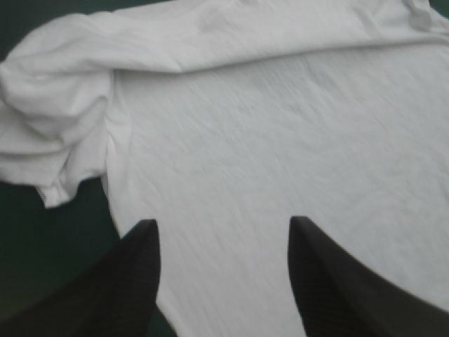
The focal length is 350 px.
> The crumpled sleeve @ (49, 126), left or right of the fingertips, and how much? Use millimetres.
156 millimetres left
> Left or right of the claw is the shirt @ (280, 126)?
Right
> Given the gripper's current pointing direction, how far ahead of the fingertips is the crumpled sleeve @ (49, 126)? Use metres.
0.205 metres
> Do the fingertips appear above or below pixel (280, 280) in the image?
Above
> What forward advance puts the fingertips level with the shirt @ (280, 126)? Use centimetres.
24.2 centimetres
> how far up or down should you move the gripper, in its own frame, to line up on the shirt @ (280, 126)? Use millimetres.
31 millimetres down
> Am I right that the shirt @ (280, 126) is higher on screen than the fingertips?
Yes
